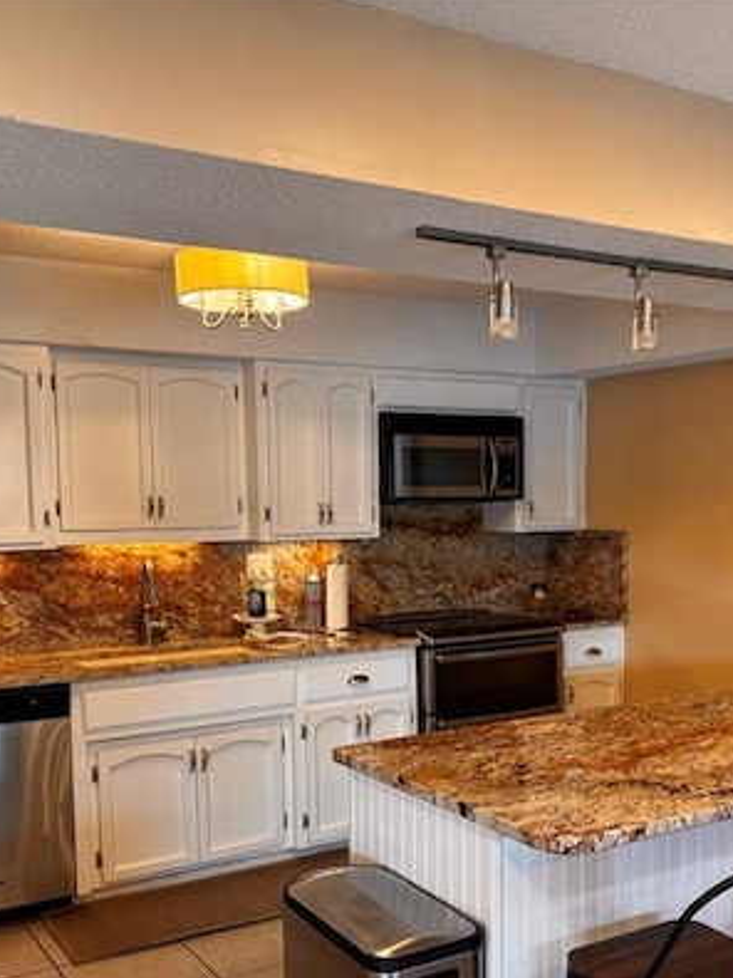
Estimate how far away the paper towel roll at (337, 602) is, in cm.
479.3
